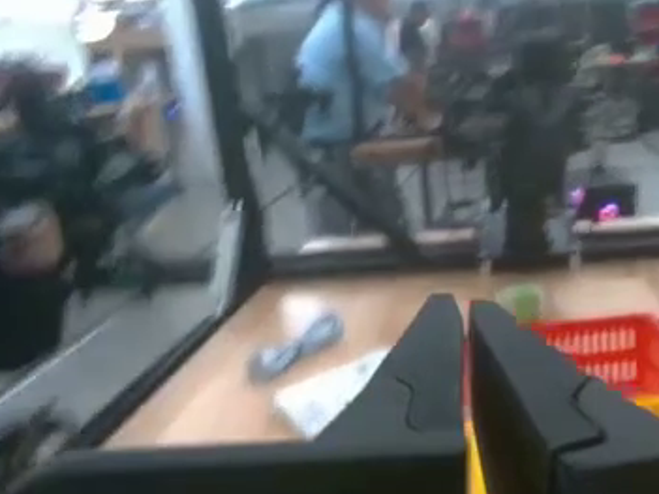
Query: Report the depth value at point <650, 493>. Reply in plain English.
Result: From the lens, point <650, 493> is about 4.4 centimetres away.
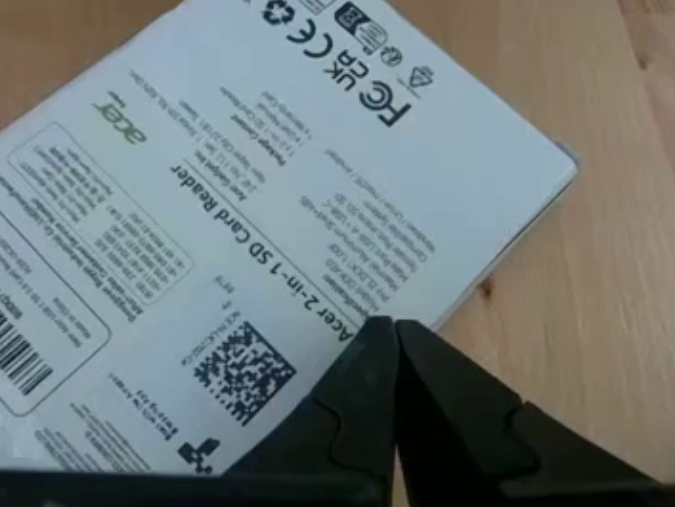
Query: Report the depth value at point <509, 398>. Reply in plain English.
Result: From the lens, point <509, 398> is about 7.5 centimetres away.
